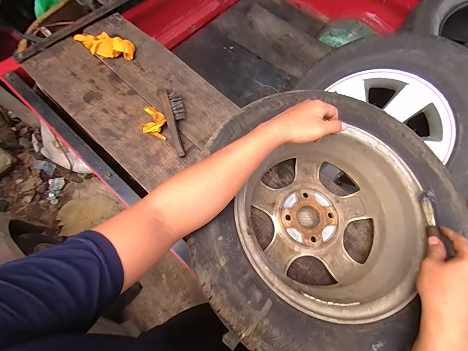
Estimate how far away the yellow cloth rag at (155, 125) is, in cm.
59.3
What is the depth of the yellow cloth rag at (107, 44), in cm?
65.6
